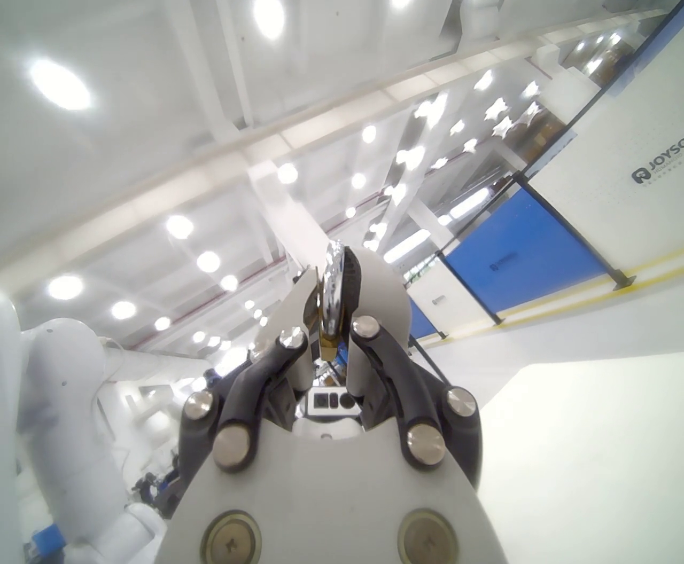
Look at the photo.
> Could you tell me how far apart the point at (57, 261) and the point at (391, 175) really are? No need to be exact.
The distance is about 503 cm.
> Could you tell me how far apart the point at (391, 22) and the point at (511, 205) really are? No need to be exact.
The distance is about 245 cm.
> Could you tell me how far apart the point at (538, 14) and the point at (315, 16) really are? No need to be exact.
The distance is about 390 cm.
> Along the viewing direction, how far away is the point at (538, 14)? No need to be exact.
Roughly 353 cm.
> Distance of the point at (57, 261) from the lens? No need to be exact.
Roughly 223 cm.
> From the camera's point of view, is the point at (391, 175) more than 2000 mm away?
yes
